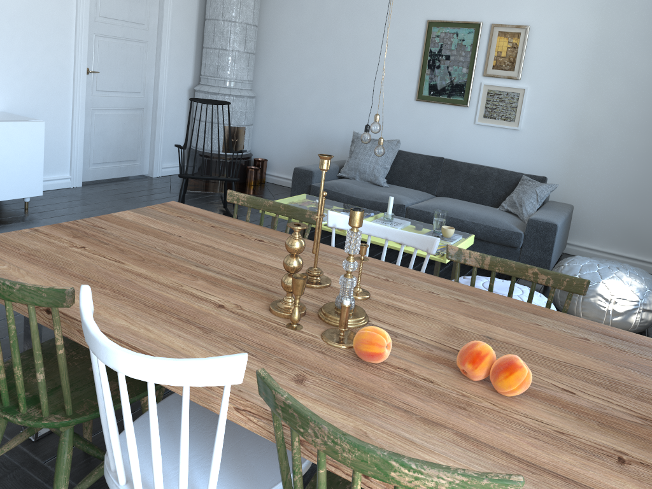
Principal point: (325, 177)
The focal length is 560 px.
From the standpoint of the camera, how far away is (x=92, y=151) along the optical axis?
224 inches

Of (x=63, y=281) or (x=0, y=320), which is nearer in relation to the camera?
(x=63, y=281)

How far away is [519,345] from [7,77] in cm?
474

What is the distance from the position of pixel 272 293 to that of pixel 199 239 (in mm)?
529

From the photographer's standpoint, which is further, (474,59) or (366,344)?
(474,59)

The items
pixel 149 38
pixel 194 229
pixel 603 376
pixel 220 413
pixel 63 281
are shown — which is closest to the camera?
pixel 220 413

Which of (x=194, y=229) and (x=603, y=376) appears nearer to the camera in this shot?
(x=603, y=376)

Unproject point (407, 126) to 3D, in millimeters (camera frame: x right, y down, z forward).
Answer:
(855, -540, 5906)

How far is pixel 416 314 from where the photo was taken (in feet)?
5.31

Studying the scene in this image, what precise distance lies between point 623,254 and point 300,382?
4671mm

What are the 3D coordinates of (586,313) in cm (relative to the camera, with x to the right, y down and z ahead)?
(162, 85, 349)

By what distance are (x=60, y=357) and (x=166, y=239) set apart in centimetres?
72

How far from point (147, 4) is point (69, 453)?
5.30 m

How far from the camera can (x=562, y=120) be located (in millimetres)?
5145

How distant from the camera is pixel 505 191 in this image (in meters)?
5.03

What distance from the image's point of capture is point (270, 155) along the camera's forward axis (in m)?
6.81

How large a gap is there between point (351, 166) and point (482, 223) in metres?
1.51

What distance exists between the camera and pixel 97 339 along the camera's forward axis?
1.07 m

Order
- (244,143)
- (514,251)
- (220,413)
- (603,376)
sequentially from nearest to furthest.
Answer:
(220,413), (603,376), (514,251), (244,143)

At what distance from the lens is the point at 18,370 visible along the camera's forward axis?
1.35 meters

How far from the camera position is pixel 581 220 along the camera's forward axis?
5.15 meters

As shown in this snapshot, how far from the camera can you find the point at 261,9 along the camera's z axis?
21.9 ft

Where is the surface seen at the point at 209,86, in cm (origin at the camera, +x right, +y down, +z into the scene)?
(-132, -103, 636)
